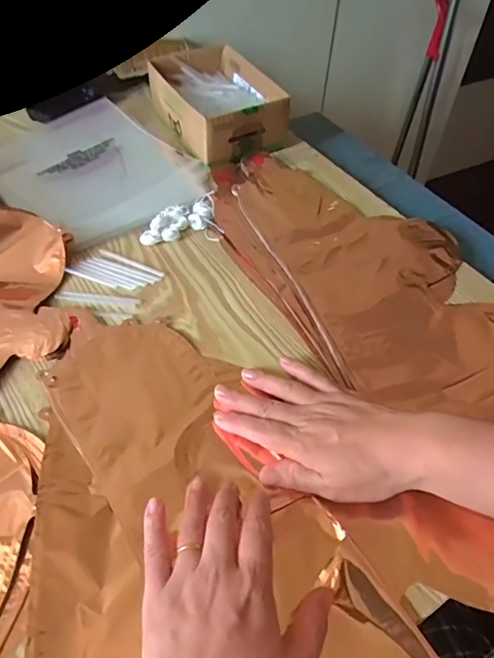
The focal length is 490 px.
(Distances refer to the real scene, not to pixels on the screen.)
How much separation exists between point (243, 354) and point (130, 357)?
10.2 centimetres

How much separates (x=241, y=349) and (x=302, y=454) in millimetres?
132

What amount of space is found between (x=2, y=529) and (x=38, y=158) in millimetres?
477

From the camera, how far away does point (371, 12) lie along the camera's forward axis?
3.771ft

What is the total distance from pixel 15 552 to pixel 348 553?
0.743ft

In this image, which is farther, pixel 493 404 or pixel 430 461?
pixel 493 404

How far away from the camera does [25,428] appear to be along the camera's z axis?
396 mm

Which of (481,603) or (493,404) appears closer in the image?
(481,603)

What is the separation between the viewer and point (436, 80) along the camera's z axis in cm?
116.5

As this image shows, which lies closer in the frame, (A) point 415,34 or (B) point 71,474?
(B) point 71,474

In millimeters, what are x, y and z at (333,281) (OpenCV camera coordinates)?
(90, -50, 507)

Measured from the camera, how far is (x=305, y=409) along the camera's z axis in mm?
382

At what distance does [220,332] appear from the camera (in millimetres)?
468

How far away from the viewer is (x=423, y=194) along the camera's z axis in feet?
2.127

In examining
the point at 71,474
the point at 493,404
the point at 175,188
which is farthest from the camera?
the point at 175,188

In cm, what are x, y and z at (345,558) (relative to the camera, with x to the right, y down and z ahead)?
(6.7, 15.6, 33.3)

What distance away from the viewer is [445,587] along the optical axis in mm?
334

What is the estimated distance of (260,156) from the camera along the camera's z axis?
2.075ft

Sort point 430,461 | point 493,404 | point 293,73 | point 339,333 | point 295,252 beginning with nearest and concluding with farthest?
point 430,461 < point 493,404 < point 339,333 < point 295,252 < point 293,73

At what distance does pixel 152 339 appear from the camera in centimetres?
45.6

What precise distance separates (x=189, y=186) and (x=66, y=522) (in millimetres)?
417

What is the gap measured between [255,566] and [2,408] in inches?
9.98

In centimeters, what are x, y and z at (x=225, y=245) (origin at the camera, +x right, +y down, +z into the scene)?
(-2.4, -9.3, 54.7)
